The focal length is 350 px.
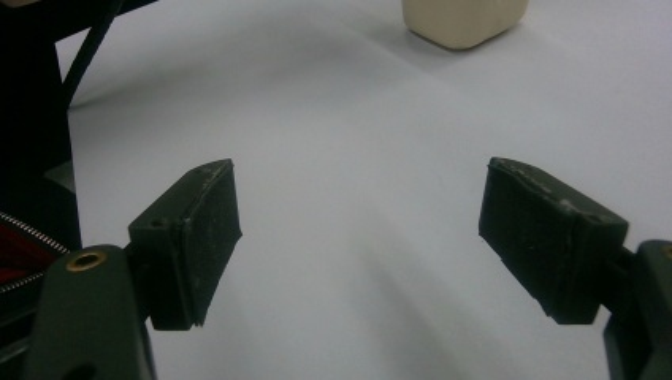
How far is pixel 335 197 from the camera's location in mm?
204

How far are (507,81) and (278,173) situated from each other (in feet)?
0.57

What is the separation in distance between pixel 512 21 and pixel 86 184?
353 mm

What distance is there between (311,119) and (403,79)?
0.08 metres

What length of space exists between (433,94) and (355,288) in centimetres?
15.6

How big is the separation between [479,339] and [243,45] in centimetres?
33.8

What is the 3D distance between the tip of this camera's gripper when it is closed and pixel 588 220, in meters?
0.06

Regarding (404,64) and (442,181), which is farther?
(404,64)

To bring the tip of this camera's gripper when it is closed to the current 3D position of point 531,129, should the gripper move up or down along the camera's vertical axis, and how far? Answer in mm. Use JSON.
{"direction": "up", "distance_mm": 44}

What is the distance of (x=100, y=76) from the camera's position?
14.44 inches

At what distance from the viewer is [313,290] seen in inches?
6.66

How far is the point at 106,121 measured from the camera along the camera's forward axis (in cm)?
30.7

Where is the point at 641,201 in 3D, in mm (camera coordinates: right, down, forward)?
(149, 6, 167)

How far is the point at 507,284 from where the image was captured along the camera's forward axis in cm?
15.4

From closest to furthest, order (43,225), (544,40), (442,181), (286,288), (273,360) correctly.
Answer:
(273,360) → (286,288) → (442,181) → (43,225) → (544,40)

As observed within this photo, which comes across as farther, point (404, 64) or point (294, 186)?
point (404, 64)

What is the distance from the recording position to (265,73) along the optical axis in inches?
12.21

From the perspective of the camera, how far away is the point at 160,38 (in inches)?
15.86

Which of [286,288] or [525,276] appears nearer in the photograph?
[525,276]

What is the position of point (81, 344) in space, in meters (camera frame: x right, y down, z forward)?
(-0.036, 0.022, 0.049)

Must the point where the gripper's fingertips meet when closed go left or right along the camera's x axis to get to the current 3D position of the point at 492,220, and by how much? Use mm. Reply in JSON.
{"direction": "right", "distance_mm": 37}

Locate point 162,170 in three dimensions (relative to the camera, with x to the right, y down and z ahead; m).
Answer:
(-0.126, -0.014, 0.250)

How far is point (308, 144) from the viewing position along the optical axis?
0.783 feet

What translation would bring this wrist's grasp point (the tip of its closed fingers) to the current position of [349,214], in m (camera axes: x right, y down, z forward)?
(-0.001, 0.007, 0.082)

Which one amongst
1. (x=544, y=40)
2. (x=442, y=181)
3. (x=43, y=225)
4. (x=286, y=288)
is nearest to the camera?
(x=286, y=288)

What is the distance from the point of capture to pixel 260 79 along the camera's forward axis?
12.01 inches
